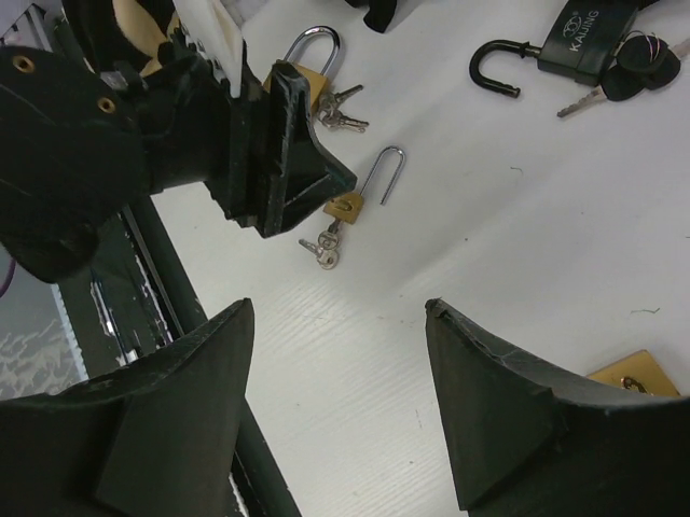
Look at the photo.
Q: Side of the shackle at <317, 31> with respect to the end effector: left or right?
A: left
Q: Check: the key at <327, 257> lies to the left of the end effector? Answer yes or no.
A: yes
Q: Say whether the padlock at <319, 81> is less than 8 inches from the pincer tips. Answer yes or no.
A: no
